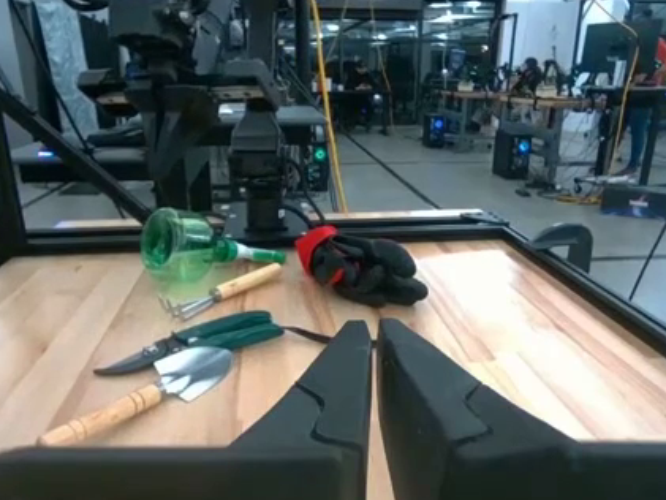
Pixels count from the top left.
Query: How far off is the red-and-black glove @ column 361, row 266 from whoever took this picture?
Result: 581 millimetres
Query: camera to point column 570, row 84 distance pls
Result: 4664 millimetres
Query: Can you estimate how far the small rake @ column 249, row 282 is from point column 459, row 358?
Result: 258 millimetres
Query: the depth at the small rake @ column 249, row 282?
Result: 601 millimetres
